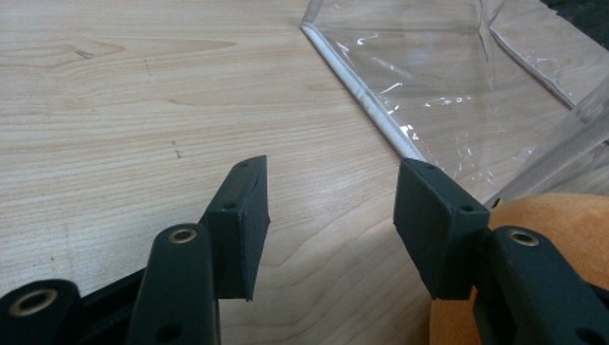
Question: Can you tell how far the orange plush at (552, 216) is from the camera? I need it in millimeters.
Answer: 88 millimeters

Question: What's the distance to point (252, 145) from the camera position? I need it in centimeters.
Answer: 17.4 centimeters

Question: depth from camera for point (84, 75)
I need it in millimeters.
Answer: 170 millimeters

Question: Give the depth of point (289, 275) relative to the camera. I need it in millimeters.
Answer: 138 millimeters

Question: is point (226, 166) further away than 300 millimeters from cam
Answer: nope

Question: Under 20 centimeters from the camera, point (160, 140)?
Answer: yep

